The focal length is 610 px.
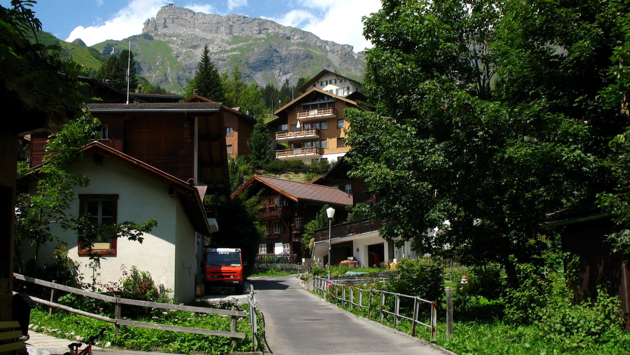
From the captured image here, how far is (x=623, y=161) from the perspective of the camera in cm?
1167

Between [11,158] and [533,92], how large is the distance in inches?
539

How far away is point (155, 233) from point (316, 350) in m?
7.88

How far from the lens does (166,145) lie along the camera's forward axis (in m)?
24.5

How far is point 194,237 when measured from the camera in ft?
93.7

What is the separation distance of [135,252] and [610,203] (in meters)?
13.7

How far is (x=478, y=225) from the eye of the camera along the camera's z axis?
18.8 meters

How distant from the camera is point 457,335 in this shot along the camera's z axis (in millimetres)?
14968

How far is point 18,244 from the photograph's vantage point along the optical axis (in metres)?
17.6

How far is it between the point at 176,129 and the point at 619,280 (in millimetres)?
16827

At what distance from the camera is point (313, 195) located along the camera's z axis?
202ft

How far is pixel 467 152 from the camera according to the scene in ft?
58.4

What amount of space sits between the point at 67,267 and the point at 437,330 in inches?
438

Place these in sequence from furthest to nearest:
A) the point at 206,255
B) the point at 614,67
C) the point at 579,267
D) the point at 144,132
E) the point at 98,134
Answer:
1. the point at 206,255
2. the point at 144,132
3. the point at 98,134
4. the point at 579,267
5. the point at 614,67

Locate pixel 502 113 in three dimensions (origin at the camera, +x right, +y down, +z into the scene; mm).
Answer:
(5169, -1772, 17084)

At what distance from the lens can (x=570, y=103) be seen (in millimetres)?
17011

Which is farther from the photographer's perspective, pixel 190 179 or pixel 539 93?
pixel 190 179

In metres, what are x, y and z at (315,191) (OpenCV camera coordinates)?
(0.02, 1.44, 63.53)

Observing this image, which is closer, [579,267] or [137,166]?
[579,267]

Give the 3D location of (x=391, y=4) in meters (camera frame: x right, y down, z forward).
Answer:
(2.59, -5.83, 20.94)

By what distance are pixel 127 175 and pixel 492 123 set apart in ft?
37.5

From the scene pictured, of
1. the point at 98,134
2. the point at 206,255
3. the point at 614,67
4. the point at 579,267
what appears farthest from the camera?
the point at 206,255
